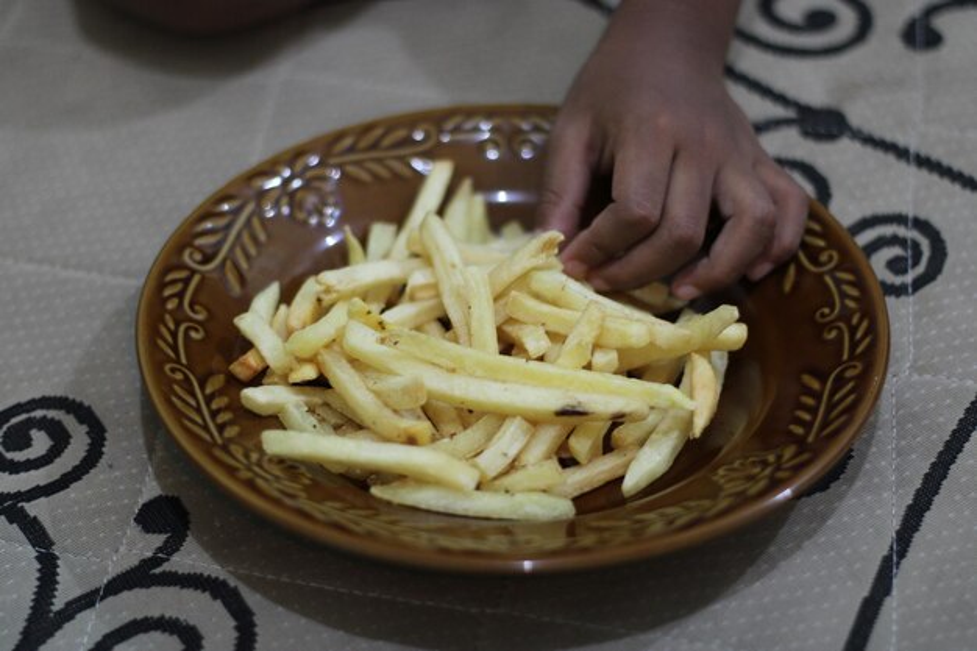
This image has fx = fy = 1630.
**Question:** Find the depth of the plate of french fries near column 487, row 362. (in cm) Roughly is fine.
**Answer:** It's roughly 47 centimetres from the lens.

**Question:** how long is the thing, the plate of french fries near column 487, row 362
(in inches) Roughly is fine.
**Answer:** It's 9 inches long.

